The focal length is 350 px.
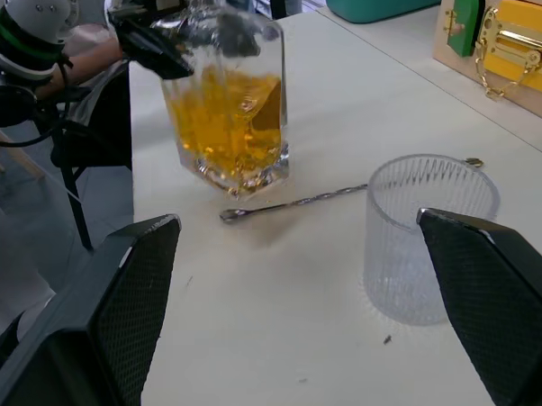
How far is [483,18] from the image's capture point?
389mm

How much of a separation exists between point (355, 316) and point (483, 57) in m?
0.342

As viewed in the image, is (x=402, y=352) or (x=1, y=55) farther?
(x=1, y=55)

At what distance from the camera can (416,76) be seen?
0.473 m

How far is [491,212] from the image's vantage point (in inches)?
7.26

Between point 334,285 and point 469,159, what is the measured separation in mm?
196

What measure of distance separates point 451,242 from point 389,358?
17.0 centimetres

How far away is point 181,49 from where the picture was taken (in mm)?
239

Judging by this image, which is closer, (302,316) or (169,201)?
(302,316)

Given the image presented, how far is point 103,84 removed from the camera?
0.964 metres

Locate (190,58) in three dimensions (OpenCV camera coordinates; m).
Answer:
(-0.056, -0.100, 0.240)

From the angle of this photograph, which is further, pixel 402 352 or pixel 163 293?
pixel 402 352

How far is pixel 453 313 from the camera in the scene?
0.087 meters

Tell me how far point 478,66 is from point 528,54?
78mm

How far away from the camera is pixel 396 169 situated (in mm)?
224

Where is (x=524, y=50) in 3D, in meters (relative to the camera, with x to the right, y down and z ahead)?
(0.254, -0.152, 0.348)

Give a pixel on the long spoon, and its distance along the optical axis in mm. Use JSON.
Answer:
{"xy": [235, 214], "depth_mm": 332}

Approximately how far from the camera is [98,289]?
0.199 ft
